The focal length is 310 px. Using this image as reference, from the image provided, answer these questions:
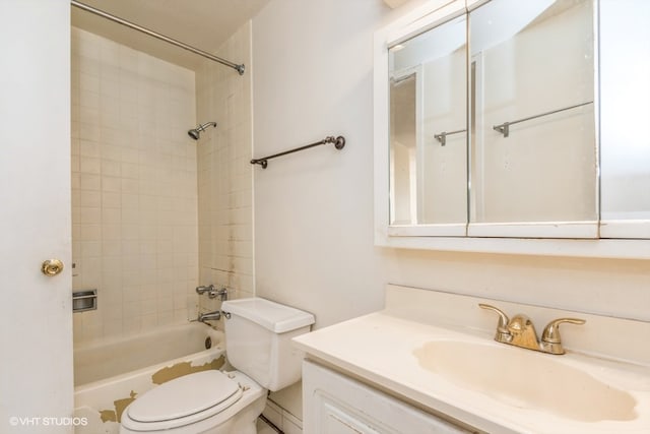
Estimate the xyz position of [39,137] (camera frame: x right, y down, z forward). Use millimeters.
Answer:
(-1153, -320, 1243)

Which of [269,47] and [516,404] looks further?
[269,47]

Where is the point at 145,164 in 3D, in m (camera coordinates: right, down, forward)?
(-1.28, -0.38, 2.20)

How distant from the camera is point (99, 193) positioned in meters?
2.01

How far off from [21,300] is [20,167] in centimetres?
52

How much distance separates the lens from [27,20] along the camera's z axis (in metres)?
1.22

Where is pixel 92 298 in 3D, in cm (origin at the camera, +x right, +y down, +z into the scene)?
(-146, 51, 193)

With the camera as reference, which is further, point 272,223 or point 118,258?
point 118,258

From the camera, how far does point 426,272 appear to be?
104 centimetres

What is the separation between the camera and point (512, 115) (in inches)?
35.8

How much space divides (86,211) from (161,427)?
4.92ft

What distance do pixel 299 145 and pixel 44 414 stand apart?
5.05 feet

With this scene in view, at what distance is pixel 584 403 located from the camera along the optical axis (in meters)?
0.65

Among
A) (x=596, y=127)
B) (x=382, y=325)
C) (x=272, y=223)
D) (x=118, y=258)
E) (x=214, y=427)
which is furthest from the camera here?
(x=118, y=258)

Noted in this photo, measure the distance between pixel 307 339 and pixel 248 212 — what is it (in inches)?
45.0

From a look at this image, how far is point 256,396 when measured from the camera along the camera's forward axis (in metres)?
1.33

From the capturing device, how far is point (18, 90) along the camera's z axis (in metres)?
1.21

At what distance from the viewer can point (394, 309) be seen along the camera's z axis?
1082 mm

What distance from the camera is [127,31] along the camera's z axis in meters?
1.93

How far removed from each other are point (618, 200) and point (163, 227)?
2429 millimetres

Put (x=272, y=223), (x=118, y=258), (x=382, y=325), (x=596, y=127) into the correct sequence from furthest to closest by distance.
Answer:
(x=118, y=258) → (x=272, y=223) → (x=382, y=325) → (x=596, y=127)

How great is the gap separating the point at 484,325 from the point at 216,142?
1.97 metres

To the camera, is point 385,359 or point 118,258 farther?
point 118,258
